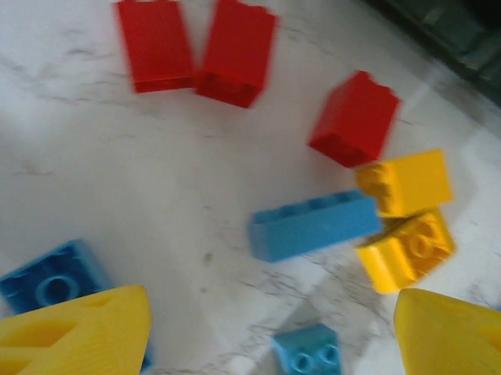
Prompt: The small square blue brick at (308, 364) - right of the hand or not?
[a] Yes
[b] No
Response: a

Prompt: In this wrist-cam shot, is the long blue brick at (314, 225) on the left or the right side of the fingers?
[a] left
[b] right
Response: b

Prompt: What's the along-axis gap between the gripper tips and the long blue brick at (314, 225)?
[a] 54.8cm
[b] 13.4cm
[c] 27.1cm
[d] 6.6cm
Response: d

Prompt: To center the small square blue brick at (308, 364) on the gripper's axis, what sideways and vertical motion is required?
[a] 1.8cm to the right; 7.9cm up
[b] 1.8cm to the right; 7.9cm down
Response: b

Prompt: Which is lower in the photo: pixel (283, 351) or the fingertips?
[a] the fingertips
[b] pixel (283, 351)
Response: b

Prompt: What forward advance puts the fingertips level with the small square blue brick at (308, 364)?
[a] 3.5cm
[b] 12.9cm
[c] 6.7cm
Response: a

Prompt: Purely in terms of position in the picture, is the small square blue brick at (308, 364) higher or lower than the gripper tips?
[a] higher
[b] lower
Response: b

